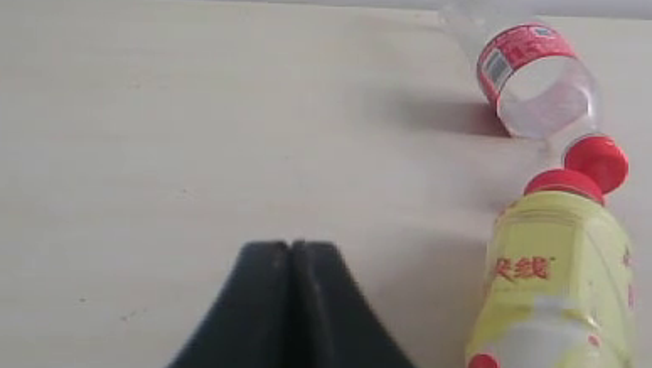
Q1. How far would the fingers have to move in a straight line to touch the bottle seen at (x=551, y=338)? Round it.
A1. approximately 22 cm

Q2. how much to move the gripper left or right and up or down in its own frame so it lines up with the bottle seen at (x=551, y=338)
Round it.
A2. right 10 cm, then down 13 cm

